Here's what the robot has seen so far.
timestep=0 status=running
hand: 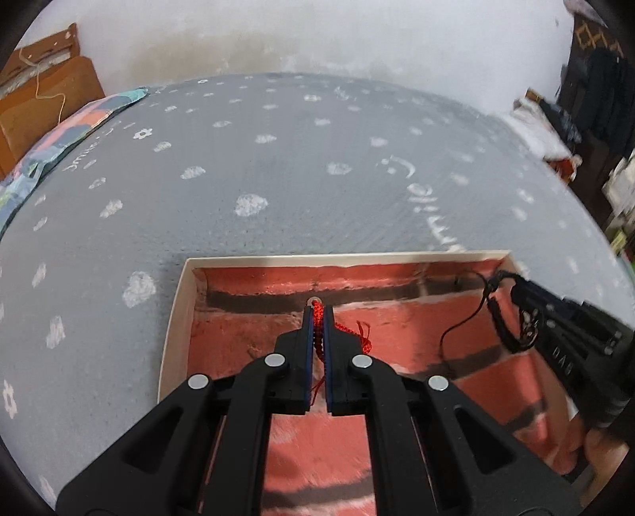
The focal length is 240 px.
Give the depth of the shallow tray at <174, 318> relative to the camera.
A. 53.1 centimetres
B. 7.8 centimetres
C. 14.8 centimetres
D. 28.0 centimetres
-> C
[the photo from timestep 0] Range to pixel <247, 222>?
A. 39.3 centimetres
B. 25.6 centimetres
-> B
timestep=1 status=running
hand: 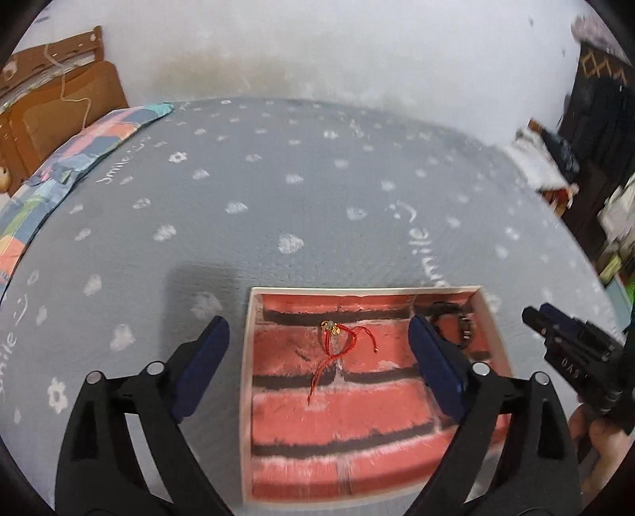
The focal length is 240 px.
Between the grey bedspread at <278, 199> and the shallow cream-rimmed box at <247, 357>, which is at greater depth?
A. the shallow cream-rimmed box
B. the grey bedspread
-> B
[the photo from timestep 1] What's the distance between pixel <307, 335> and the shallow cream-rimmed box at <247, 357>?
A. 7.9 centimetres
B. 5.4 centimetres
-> A
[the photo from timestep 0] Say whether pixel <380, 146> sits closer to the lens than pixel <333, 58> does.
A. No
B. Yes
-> B
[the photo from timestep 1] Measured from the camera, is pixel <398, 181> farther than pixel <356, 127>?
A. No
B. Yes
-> A
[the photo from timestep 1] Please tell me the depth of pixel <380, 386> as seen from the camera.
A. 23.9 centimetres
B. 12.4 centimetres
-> A
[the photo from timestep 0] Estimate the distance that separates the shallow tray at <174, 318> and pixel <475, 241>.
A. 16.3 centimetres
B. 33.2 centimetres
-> B
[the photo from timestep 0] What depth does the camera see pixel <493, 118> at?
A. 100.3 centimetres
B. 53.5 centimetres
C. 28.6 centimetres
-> A
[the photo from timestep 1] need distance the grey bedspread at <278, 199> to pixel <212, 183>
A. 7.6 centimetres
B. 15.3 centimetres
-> B
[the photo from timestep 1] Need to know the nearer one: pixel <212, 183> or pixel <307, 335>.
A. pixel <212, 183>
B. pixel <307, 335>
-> B
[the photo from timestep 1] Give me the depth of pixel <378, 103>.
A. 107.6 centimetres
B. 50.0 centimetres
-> A
